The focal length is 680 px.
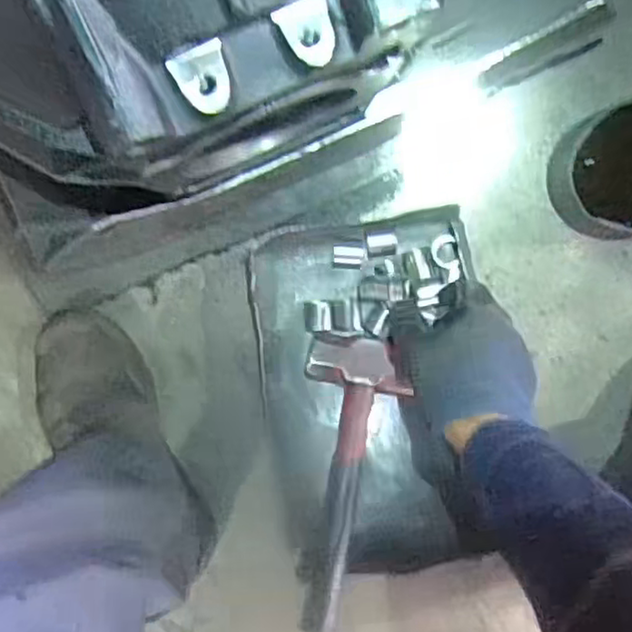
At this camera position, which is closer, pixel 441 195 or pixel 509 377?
pixel 509 377

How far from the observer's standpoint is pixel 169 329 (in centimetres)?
63.3

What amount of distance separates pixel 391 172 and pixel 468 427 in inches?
10.77

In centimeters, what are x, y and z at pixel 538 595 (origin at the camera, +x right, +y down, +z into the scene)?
(11.6, 14.6, 35.3)

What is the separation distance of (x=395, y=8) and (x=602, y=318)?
0.425m

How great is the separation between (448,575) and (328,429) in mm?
191

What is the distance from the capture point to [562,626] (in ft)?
1.087

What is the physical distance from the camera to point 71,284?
2.003 ft

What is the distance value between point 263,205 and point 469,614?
434 mm

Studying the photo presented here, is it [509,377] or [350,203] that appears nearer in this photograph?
[509,377]

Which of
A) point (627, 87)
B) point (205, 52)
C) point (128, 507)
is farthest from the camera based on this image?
point (627, 87)

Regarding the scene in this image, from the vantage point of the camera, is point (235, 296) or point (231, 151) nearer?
point (231, 151)

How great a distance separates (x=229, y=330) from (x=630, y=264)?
1.211ft

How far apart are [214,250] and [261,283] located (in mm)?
54

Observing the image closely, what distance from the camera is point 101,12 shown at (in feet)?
0.902

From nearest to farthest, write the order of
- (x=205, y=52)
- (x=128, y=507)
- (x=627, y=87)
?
1. (x=205, y=52)
2. (x=128, y=507)
3. (x=627, y=87)

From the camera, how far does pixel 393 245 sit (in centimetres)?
60.0

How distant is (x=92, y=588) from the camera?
1.077ft

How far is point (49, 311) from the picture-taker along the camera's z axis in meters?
0.611

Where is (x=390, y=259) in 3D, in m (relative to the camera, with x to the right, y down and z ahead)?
(0.066, -0.051, 0.606)

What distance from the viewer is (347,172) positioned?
0.604m

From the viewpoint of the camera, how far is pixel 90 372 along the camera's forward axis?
1.915 feet

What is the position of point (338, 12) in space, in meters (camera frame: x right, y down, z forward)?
(0.010, -0.134, 0.298)
